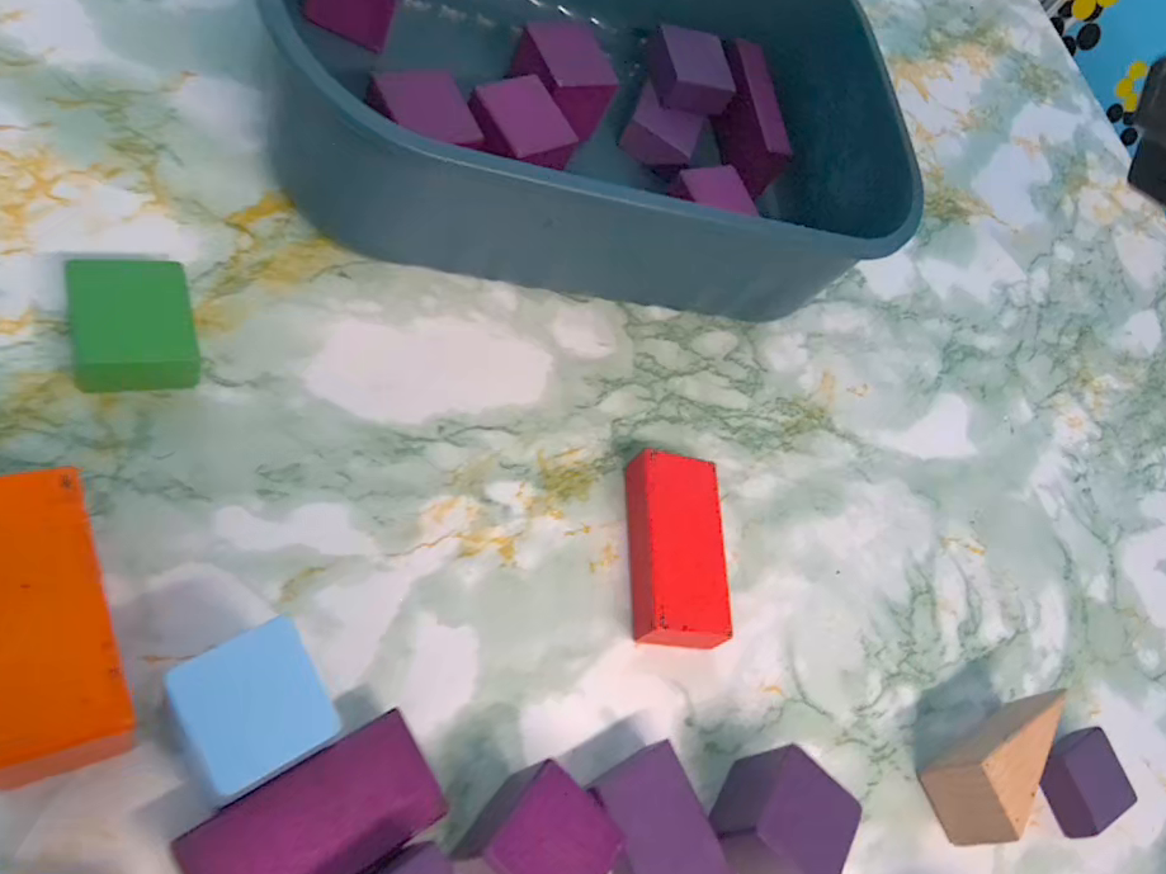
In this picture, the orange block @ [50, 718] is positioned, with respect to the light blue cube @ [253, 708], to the left.
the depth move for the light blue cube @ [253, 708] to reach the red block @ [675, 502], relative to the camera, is farther
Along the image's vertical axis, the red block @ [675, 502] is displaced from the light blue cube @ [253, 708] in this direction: up.
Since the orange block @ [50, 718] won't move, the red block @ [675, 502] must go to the left in the image to meet it.
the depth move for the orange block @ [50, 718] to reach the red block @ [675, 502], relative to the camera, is farther
